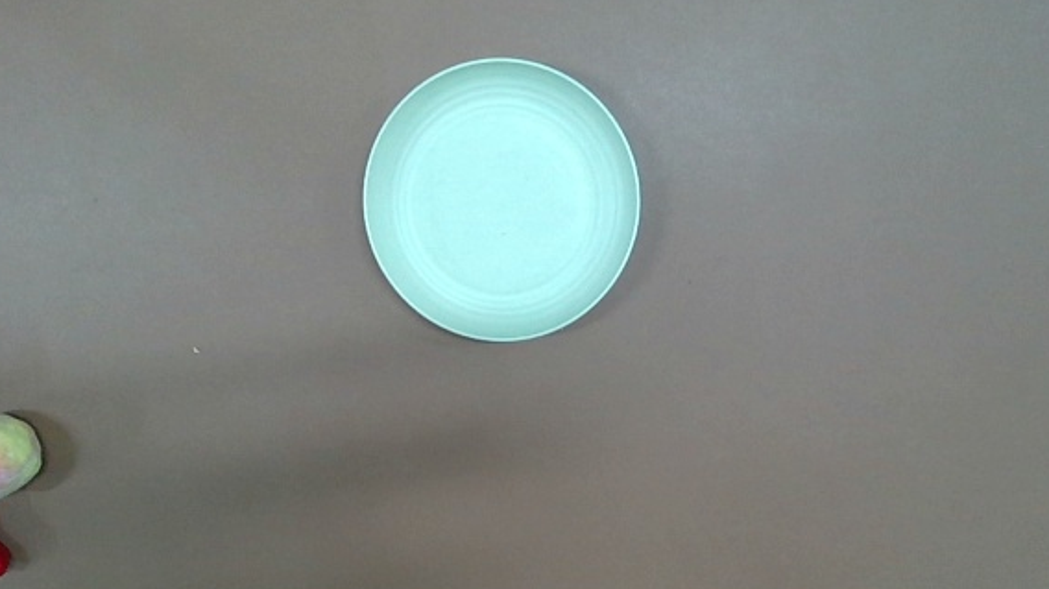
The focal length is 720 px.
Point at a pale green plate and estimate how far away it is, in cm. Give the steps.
Position in the image: (501, 181)
Edge pixels: (502, 60), (502, 340)
Span in pixels = 340 - 60 = 280 px
Actual span: about 22.7 cm
Depth = focal length * actual span / span in pixels = 720 * 22.7 / 280 = 58.4 cm
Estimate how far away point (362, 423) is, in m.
0.647
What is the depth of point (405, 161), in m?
0.591
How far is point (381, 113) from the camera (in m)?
0.592
